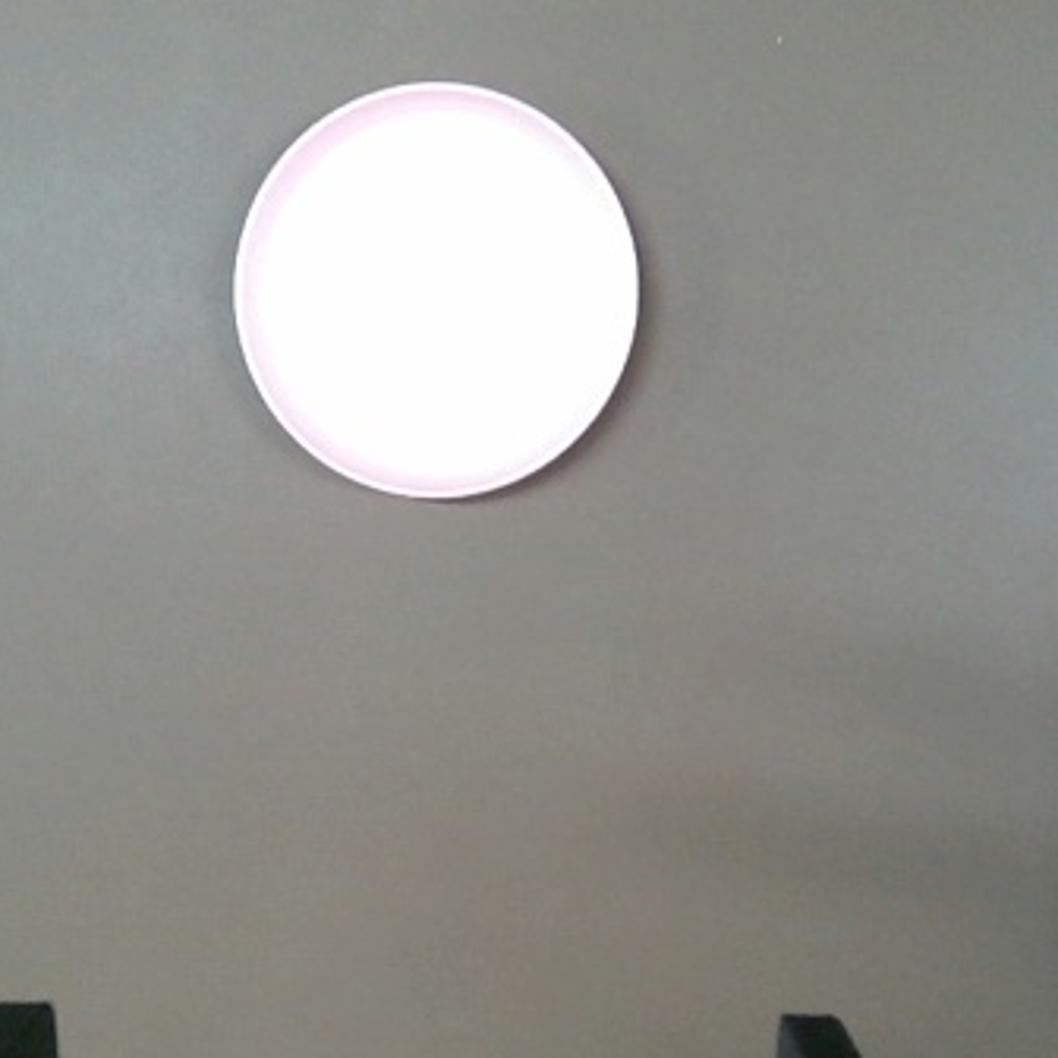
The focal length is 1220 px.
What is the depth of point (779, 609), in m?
0.633
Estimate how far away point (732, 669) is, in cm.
64.0
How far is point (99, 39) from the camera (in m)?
0.610
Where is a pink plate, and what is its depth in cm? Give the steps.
Pixel: (439, 266)
Endpoints: (437, 83), (437, 495)
Size in the image = 495 - 83 = 412 px
Physical size ≈ 19.8 cm
Distance = focal length * physical size / size in the image = 1220 * 19.8 / 412 = 58.6 cm
